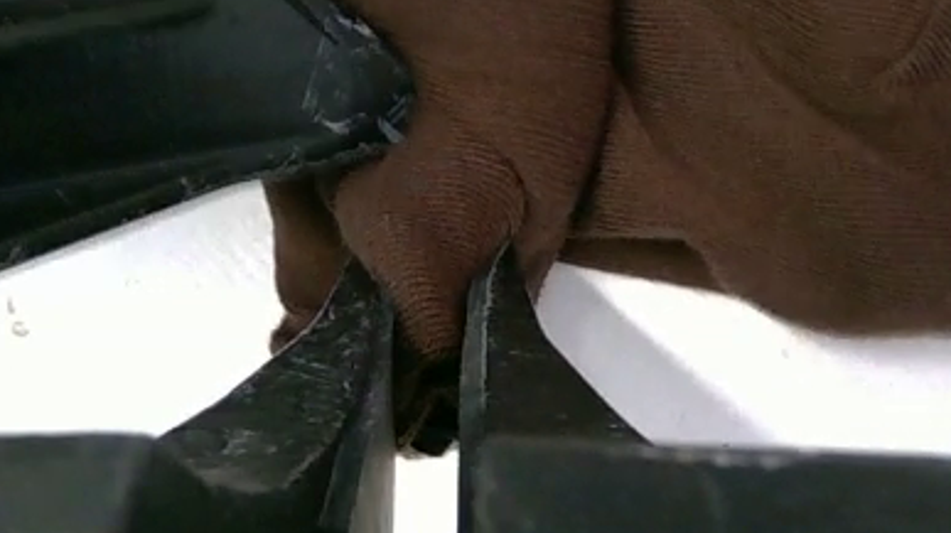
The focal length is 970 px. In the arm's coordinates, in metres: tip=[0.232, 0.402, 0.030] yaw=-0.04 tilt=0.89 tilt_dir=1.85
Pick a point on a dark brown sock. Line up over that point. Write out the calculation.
Dark brown sock: pixel (826, 55)
Going straight down, the gripper lands at: (487, 250)
Gap right in the image ≈ 0.055 m
Gap up in the image ≈ 0.031 m
Image right, in the arm's axes = (cos(yaw), sin(yaw)) = (cos(-0.04), sin(-0.04)) = (0.999, -0.040)
Image up, in the arm's axes = (-sin(yaw), cos(yaw)) = (0.040, 0.999)
Move = gap right * image right + gap up * image up = 0.055 * (0.999, -0.040) + 0.031 * (0.040, 0.999) = (0.056, 0.029) m
New position = tip + move = (0.232, 0.402) + (0.056, 0.029) = (0.288, 0.431) m
Length of the move = sqrt(0.056^2 + 0.029^2) = 0.063 m
Already lined up (within 0.02 m)? 0.063 >= 0.02, so no
